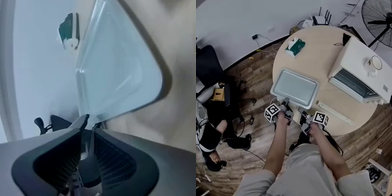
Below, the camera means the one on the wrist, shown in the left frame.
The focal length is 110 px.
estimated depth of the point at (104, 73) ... 214 millimeters
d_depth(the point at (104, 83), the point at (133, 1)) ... 120 millimeters
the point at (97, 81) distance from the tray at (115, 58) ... 94 millimeters
